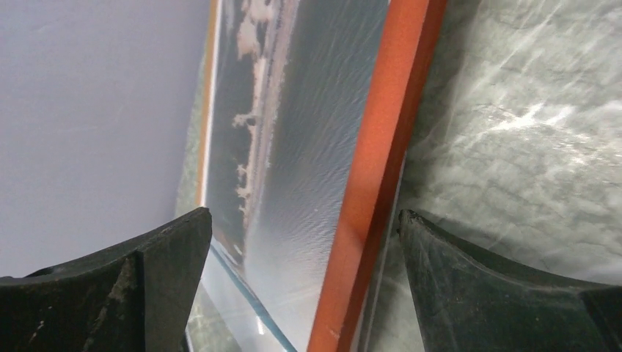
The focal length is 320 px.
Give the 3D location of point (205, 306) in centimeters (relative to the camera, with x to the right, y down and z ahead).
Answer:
(-14.4, 17.1, 40.9)

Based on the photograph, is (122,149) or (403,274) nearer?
(403,274)

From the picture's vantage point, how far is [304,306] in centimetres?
21.3

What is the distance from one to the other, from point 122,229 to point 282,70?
487 millimetres

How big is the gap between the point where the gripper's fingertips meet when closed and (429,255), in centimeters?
6.1

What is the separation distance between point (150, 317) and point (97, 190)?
0.507m

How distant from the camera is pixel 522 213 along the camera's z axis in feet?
0.359

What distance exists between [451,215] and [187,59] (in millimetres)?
447

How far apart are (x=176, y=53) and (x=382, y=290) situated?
43.4 cm

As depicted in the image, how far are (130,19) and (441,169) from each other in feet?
1.437

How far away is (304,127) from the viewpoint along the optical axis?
0.222 metres

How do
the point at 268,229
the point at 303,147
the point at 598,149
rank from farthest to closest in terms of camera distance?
the point at 268,229 → the point at 303,147 → the point at 598,149

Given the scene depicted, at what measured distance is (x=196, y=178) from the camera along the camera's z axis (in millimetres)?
450

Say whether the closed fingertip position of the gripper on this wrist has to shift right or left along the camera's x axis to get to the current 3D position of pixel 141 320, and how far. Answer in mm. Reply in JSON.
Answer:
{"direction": "left", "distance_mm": 44}

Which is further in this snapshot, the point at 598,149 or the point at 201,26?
the point at 201,26

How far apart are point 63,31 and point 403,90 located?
0.441m

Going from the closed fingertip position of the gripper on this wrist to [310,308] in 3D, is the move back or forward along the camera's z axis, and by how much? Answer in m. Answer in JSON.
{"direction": "forward", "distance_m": 0.058}

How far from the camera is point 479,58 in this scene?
0.122 meters

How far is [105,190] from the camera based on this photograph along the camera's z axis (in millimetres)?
509

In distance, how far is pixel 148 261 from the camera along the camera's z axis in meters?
0.093

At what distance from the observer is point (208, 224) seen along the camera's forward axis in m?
0.145

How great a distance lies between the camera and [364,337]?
0.559 ft

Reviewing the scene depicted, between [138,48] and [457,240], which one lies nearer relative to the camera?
[457,240]

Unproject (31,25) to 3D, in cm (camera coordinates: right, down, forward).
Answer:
(-32.6, -17.1, 36.0)

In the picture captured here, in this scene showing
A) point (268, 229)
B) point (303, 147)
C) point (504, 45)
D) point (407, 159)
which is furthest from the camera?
point (268, 229)

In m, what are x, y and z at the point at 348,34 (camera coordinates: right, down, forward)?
(0.019, -0.081, 0.184)

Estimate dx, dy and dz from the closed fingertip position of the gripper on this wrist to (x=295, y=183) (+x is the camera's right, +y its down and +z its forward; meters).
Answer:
(-0.009, -0.012, 0.077)
